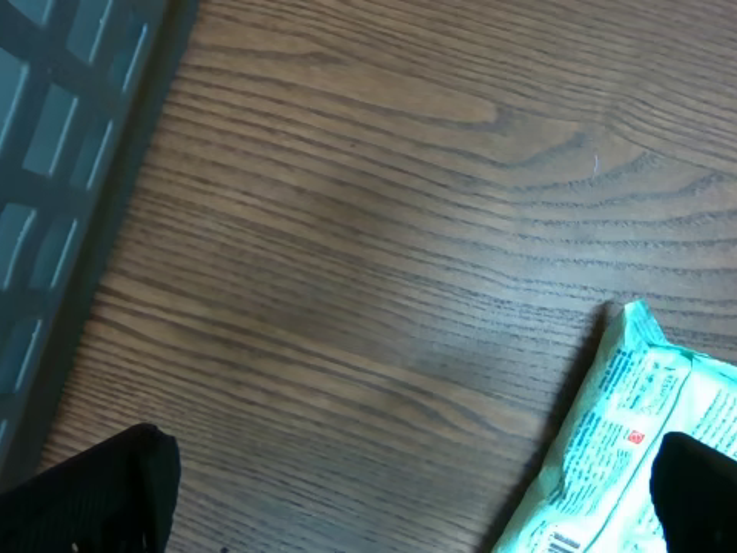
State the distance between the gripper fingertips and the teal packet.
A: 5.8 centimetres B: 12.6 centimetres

B

